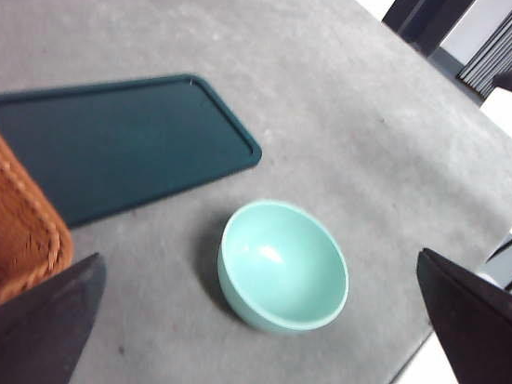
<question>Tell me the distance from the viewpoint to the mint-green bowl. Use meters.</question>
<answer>0.414 m</answer>
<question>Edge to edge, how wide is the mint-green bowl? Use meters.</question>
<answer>0.124 m</answer>
